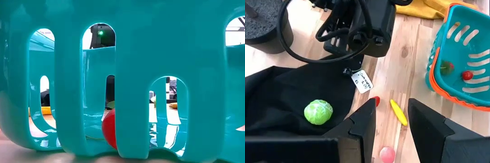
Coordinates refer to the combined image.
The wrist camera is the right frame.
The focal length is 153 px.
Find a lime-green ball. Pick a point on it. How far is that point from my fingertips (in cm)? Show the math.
Where the fingertips would meet: at (395, 106), depth ≈ 11.0 cm
Lime-green ball: at (318, 111), depth ≈ 28.9 cm
Ahead = object depth − fingertip depth = 28.9 − 11.0 = 17.9 cm
Right of the fingertips ≈ -12.9 cm
Down from the fingertips ≈ 4.3 cm
Total distance = √(ahead² + right² + down²) = √(17.9² + (-12.9)² + 4.3²) = 22.5 cm
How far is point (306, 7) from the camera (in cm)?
39.7
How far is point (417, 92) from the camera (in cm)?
38.0
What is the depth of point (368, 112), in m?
0.080
